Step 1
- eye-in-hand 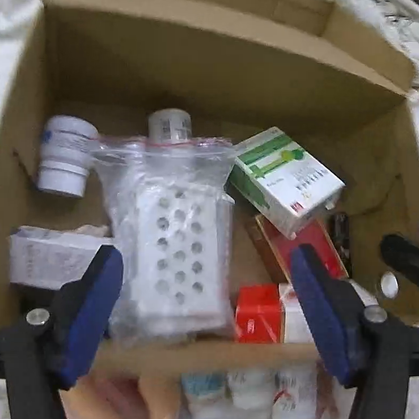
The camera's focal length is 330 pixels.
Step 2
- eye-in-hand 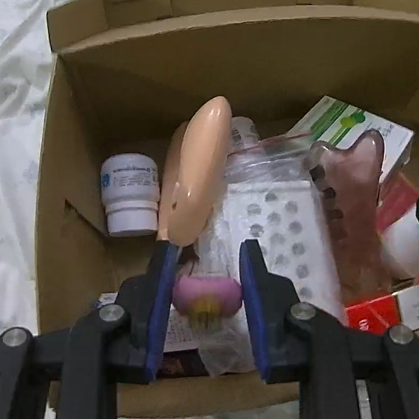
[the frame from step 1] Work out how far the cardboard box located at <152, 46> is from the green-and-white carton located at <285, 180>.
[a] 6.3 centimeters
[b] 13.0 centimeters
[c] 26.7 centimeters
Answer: b
